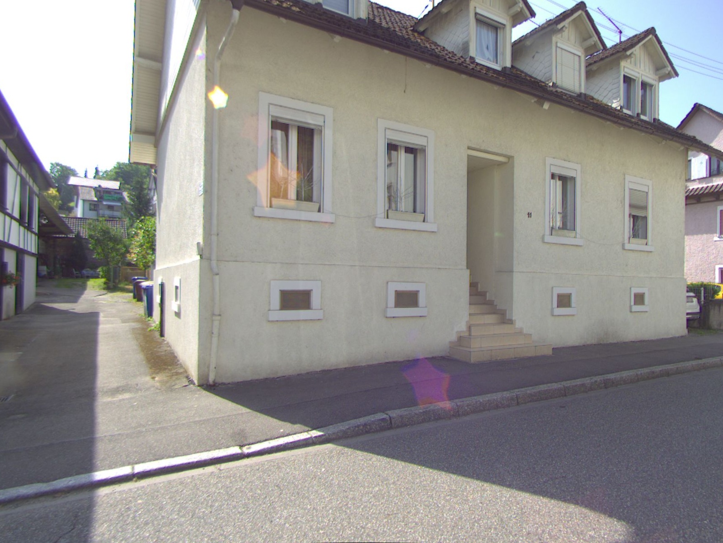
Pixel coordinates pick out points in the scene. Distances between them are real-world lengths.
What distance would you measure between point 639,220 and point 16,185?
19.0 meters

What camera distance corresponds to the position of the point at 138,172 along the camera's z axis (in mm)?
61073

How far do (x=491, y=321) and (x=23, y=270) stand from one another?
17.0 meters

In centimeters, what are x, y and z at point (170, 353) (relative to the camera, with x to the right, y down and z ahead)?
(-348, 143, 814)

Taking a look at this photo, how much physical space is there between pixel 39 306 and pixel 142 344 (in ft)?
34.7

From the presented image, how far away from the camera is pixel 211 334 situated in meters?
6.29

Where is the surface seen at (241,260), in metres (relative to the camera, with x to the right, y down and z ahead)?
(-1.75, -0.15, 6.57)

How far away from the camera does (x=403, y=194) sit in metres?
8.34

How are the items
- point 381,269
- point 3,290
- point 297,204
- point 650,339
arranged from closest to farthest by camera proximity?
1. point 297,204
2. point 381,269
3. point 650,339
4. point 3,290

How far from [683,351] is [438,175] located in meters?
6.48

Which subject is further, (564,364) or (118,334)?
(118,334)

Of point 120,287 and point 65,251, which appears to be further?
point 65,251

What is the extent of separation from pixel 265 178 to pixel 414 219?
270 centimetres

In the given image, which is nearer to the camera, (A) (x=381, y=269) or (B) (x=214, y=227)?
(B) (x=214, y=227)

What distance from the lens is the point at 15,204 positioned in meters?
14.7

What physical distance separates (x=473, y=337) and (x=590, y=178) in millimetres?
5338

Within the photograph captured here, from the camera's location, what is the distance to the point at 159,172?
11.3 m

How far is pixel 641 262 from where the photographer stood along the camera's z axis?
38.7 ft

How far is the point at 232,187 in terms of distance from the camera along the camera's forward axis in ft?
21.4

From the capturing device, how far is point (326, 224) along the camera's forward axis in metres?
7.26

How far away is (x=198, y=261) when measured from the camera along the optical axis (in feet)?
20.5

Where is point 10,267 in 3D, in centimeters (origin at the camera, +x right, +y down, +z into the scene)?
(-1120, -12, 1437)

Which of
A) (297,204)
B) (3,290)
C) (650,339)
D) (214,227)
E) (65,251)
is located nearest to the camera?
(214,227)
